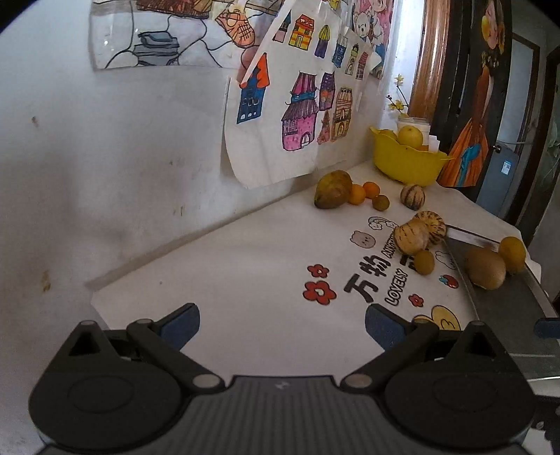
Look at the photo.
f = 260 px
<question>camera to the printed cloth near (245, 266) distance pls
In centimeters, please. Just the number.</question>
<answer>24.2</answer>
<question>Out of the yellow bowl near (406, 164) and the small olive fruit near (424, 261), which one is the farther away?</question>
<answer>yellow bowl</answer>
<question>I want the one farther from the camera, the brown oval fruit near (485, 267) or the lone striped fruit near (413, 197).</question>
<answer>lone striped fruit</answer>
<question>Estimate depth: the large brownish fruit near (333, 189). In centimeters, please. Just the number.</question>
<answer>35.5</answer>
